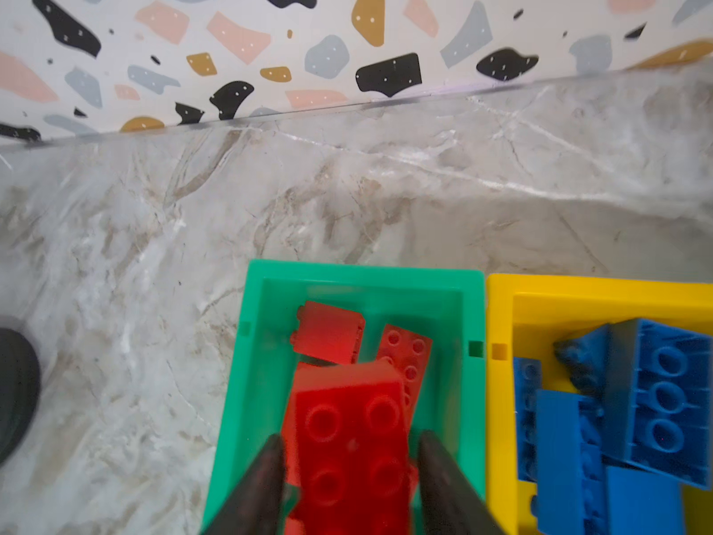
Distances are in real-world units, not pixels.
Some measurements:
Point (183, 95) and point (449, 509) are 14.0 in apart.
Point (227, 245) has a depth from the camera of 9.9 in.
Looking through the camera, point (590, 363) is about 6.6 in away.
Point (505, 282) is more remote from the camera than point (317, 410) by 2.6 in.
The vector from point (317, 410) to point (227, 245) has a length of 8.2 in.
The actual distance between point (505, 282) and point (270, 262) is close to 4.6 in.
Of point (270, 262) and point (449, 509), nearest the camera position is point (449, 509).
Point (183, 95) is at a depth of 11.3 in.
